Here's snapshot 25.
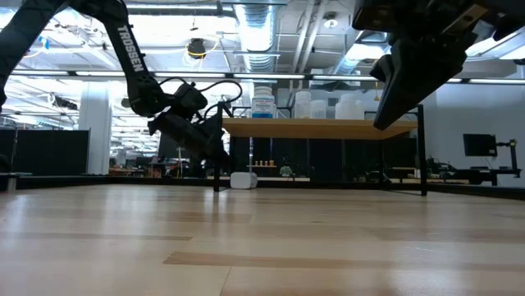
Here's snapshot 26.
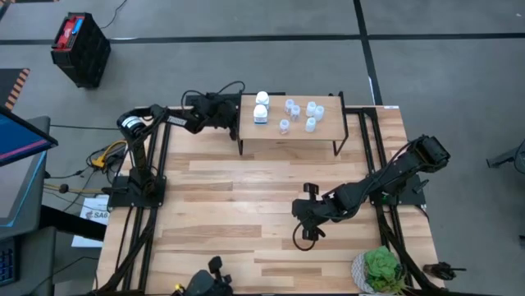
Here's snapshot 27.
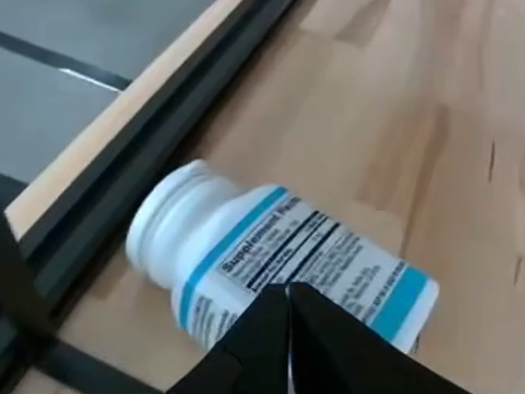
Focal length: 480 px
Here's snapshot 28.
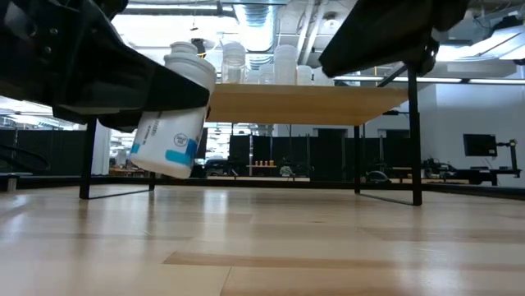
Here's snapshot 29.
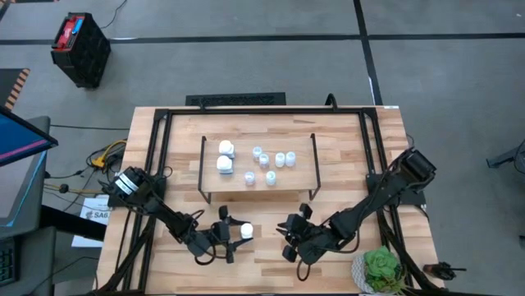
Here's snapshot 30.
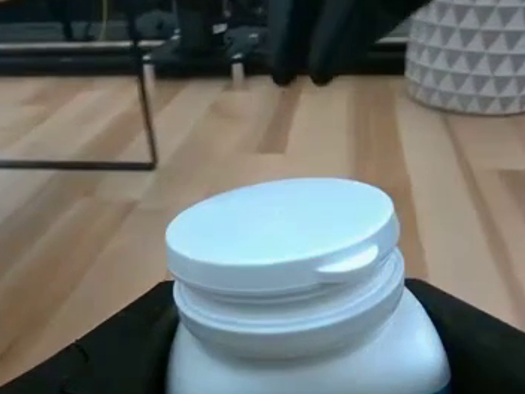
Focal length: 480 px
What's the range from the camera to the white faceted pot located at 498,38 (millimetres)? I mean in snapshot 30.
406
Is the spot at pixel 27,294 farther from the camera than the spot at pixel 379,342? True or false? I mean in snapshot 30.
True.
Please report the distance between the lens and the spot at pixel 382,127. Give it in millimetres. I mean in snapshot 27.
236
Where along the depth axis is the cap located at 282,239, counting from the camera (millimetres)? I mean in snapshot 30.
72
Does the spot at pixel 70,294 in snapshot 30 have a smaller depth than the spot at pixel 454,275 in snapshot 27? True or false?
False.
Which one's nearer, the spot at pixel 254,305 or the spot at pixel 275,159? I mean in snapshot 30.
spot at pixel 254,305
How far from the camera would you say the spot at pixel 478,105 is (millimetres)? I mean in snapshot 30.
432
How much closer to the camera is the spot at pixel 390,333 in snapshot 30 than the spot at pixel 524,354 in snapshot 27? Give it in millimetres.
90
